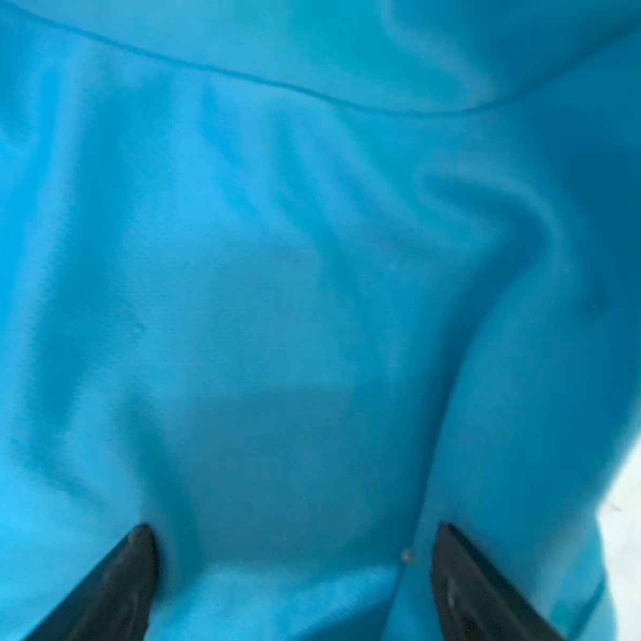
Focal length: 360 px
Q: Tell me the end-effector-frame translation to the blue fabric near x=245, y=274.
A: left: 1.1 centimetres, then up: 6.0 centimetres, then forward: 2.6 centimetres
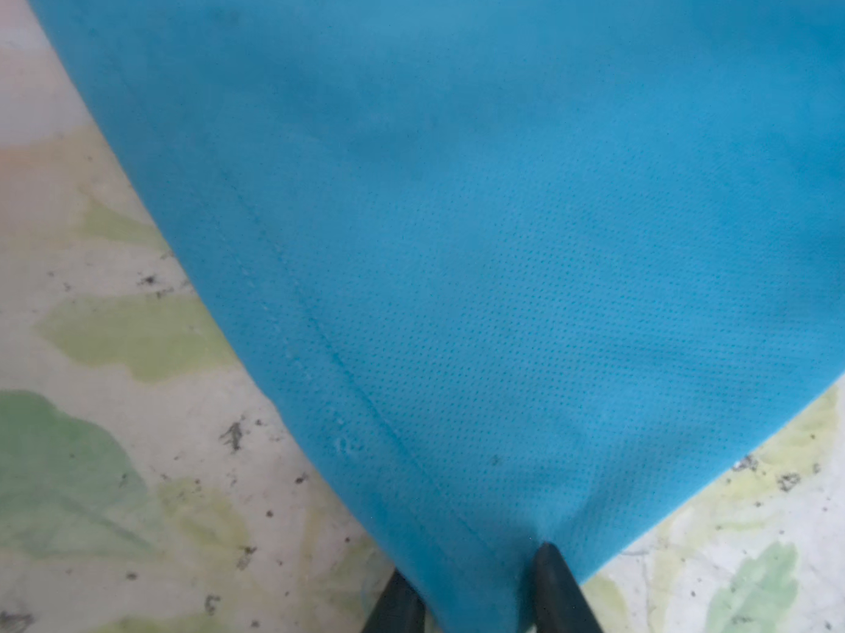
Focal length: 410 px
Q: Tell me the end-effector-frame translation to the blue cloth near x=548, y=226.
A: right: 1.7 centimetres, then up: 6.6 centimetres, then forward: 3.9 centimetres
